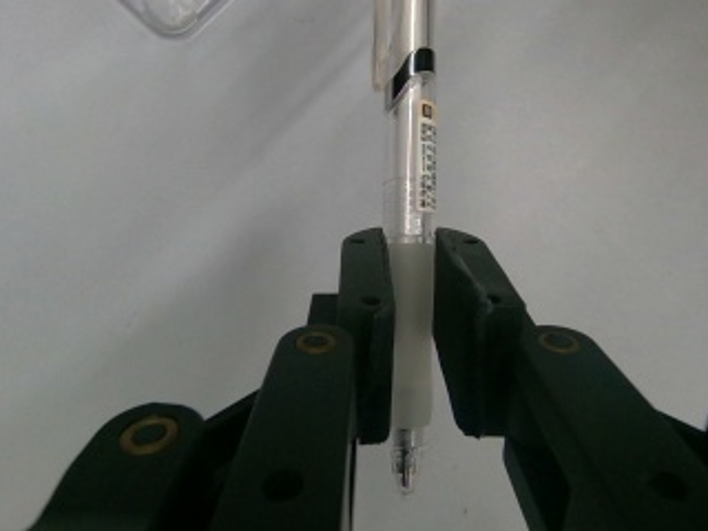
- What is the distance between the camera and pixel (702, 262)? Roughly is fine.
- Approx. 7 in
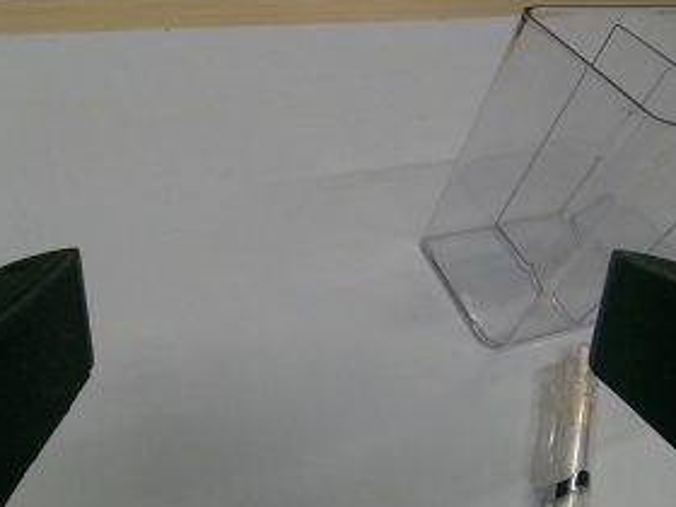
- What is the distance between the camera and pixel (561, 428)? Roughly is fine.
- Approx. 7 in
